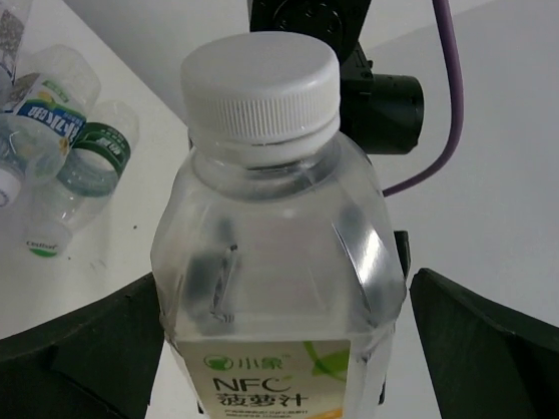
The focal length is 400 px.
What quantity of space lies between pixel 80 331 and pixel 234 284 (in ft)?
0.123

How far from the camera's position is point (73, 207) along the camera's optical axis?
1.439 ft

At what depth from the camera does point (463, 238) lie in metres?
0.624

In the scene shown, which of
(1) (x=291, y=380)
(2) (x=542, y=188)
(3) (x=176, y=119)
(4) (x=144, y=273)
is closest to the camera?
(1) (x=291, y=380)

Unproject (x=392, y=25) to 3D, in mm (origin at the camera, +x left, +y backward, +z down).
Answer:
(-226, -787, -368)

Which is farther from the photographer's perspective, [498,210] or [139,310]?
[498,210]

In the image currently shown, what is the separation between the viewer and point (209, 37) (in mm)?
743

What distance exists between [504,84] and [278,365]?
2.505 feet

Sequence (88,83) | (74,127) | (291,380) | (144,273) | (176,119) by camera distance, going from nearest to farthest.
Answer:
(291,380)
(74,127)
(88,83)
(144,273)
(176,119)

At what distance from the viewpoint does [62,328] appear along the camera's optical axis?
9.3 centimetres

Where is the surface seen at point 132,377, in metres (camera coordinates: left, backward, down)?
(0.043, -0.114, 0.049)

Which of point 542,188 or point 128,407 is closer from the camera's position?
point 128,407

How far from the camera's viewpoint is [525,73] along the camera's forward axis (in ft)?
2.277

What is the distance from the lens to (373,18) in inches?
30.11

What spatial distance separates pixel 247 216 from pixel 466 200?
0.632m

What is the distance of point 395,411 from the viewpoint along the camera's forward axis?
0.557 metres

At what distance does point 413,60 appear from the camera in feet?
2.589

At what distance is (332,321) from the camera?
0.352 ft

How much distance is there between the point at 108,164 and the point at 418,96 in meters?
0.318

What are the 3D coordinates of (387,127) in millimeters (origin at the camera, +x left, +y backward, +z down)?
(-69, -253, -53)

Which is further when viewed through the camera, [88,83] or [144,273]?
[144,273]

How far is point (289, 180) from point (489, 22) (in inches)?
33.82
